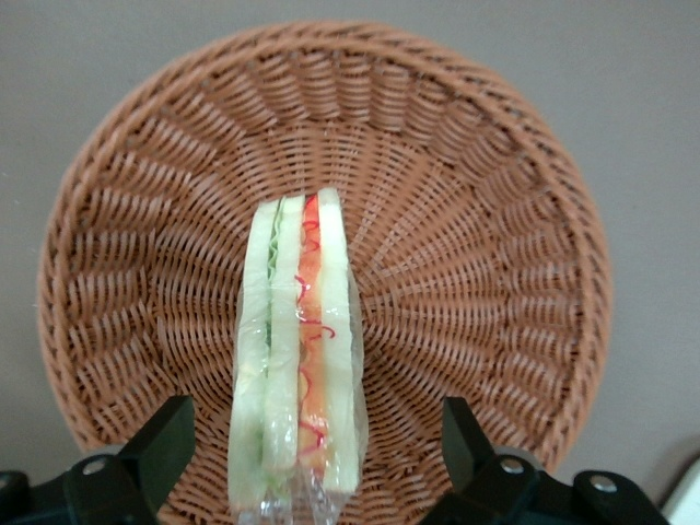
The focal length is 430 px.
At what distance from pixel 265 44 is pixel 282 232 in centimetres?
8.8

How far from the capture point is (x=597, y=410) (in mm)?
284

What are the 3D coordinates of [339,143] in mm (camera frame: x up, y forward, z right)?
(72, 244, -8)

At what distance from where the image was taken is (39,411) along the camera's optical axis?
276 millimetres

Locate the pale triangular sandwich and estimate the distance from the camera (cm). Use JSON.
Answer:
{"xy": [299, 361], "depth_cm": 16.7}

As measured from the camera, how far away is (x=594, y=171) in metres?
0.266

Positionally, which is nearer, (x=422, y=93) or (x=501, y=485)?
(x=501, y=485)

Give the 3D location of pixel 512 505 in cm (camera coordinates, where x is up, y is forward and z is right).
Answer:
(-5.1, 9.0, 3.4)

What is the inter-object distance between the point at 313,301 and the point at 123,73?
0.631ft

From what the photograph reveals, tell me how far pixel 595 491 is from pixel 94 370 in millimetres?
238

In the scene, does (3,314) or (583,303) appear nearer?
(583,303)

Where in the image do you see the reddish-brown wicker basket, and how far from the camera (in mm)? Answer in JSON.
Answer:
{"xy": [482, 264], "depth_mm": 254}

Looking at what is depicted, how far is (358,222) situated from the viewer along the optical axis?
25.0cm

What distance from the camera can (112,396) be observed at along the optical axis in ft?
0.773

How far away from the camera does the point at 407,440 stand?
26.7cm

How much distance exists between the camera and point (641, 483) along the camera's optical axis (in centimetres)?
29.1

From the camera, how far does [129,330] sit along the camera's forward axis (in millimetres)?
249

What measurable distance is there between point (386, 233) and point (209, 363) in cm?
13.5

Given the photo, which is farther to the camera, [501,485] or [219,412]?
[219,412]
